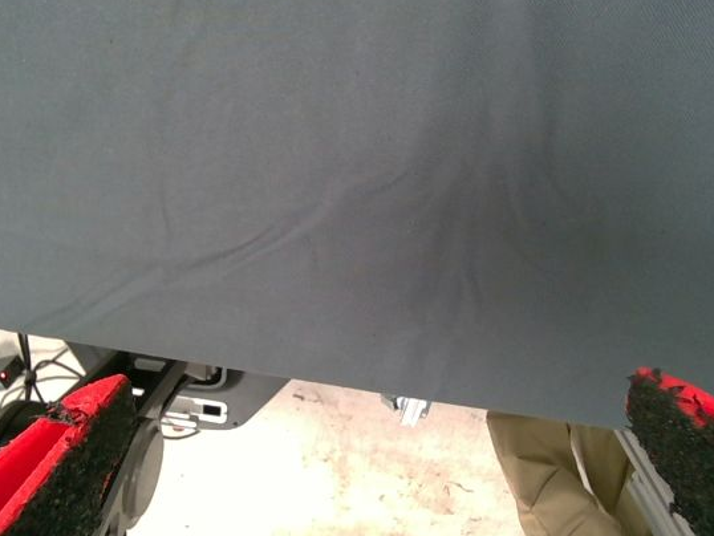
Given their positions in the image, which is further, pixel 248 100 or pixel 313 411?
pixel 313 411

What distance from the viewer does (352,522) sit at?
1749mm

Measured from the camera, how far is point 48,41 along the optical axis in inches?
8.99

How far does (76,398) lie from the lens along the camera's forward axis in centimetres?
8.5

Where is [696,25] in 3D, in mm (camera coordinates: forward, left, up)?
(225, -150, 107)

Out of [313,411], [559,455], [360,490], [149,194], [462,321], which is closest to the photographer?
[149,194]

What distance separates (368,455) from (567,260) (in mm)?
1452

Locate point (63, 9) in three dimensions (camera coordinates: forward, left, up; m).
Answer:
(0.222, 0.134, 0.117)

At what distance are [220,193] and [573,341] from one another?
220 millimetres

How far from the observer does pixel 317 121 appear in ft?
0.811

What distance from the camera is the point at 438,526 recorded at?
175.3cm

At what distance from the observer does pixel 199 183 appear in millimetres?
262

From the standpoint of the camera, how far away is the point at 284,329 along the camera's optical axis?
305mm

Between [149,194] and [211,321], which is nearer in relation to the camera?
[149,194]

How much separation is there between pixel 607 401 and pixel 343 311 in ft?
0.581

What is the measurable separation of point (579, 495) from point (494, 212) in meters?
1.017

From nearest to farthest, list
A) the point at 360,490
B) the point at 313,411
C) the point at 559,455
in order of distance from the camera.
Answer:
1. the point at 559,455
2. the point at 313,411
3. the point at 360,490

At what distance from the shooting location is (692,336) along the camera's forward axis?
0.302 meters

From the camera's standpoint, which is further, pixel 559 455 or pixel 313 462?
pixel 313 462

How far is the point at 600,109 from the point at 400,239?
0.116 meters

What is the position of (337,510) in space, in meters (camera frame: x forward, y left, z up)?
(1.721, 0.065, -0.811)

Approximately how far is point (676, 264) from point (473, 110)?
0.144 m

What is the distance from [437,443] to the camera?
157.8 centimetres
